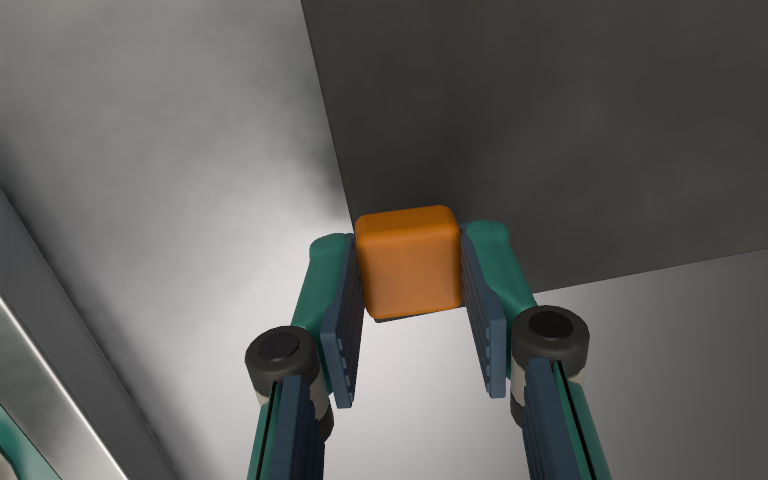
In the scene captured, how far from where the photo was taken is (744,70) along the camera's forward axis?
0.500ft

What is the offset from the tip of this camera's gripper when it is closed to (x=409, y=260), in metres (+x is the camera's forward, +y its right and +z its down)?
(0.002, -0.001, -0.008)

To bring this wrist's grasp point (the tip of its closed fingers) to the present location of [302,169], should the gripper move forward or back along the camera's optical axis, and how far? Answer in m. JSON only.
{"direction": "forward", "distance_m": 0.026}

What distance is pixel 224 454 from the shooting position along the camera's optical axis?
22.6cm

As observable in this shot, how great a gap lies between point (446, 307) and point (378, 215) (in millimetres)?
34

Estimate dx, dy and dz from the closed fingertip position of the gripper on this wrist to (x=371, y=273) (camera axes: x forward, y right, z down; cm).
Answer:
(0.4, -1.1, -0.5)

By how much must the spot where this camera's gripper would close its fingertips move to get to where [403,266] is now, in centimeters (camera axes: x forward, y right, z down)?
(0.3, -0.2, -0.7)

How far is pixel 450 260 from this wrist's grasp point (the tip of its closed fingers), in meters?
0.01

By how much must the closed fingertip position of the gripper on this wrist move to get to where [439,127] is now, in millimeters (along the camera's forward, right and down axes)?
(17, 9, -49)

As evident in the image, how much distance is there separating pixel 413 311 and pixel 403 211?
3.0cm

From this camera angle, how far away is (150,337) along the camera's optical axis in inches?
7.46

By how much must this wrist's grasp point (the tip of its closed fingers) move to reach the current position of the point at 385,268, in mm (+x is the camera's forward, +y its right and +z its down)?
(3, -7, -6)

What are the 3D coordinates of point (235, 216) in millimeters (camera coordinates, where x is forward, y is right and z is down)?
(168, -51, -8)

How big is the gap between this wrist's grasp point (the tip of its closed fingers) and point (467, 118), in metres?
0.06

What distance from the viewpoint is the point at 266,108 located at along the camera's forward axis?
0.495ft

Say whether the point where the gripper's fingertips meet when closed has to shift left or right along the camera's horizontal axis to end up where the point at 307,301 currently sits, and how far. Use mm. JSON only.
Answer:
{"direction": "left", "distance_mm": 26}

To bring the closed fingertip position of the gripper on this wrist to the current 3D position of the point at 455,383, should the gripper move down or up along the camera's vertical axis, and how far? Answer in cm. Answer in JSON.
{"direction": "down", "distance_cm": 4.9}

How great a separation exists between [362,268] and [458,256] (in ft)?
0.09

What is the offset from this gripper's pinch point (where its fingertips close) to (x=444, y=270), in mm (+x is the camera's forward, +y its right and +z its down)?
(5, 10, -5)

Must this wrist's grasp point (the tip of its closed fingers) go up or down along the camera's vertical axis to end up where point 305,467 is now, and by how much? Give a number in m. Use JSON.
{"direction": "down", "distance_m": 0.026}
